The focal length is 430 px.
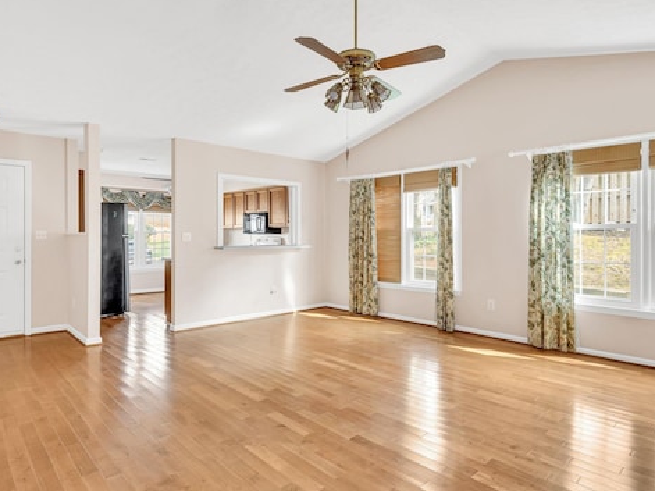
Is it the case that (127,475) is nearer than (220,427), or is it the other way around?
(127,475)

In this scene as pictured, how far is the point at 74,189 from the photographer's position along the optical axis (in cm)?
578

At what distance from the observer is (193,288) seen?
590cm

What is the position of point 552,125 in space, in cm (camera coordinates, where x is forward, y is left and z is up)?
(476, -244, 129)

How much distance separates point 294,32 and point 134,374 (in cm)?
341

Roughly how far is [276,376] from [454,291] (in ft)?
9.31

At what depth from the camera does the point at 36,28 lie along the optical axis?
10.9 feet

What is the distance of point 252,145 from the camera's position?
641cm

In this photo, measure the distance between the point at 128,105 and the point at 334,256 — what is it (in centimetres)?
395

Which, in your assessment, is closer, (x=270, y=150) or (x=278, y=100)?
(x=278, y=100)

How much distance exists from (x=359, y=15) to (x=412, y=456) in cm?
349

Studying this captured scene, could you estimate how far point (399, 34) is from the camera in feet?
13.8

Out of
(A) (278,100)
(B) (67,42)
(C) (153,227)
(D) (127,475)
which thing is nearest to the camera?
(D) (127,475)

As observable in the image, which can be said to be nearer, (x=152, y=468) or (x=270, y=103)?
(x=152, y=468)

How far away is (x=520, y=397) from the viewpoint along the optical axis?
3.30 metres

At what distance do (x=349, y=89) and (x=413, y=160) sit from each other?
3.47 meters

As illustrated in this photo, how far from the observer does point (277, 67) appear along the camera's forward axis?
4.44m

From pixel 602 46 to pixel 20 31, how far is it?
4996 mm

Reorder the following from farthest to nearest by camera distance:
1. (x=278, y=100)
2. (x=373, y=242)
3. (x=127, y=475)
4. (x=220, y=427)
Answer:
1. (x=373, y=242)
2. (x=278, y=100)
3. (x=220, y=427)
4. (x=127, y=475)

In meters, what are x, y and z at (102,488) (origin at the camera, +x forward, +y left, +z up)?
(2.08, 1.12, -1.21)

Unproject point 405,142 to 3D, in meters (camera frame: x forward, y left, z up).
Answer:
(6.29, -1.12, 1.47)

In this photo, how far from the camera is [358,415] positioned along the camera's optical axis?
117 inches

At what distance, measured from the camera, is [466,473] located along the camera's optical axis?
2.22m
